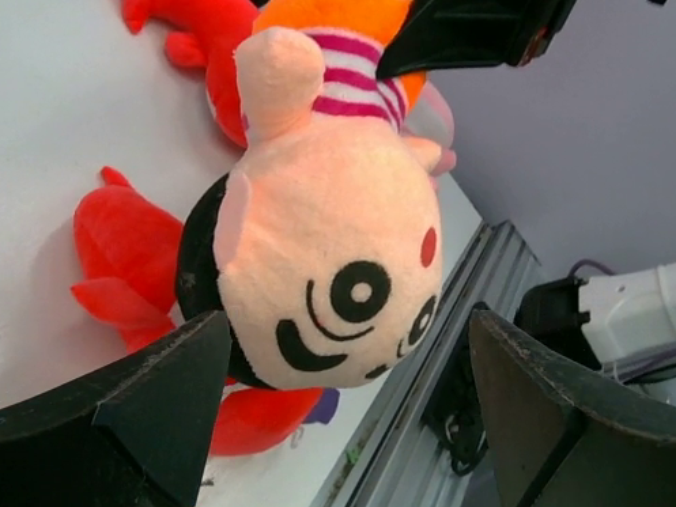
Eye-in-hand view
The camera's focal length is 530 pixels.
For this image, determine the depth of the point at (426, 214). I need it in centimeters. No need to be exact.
19 cm
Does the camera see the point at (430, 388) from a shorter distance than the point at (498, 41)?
no
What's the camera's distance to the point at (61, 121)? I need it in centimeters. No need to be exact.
38 cm
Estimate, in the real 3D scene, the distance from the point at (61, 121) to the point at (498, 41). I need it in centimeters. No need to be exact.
29 cm
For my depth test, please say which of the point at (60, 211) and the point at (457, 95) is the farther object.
the point at (457, 95)
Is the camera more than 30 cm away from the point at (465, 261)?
yes
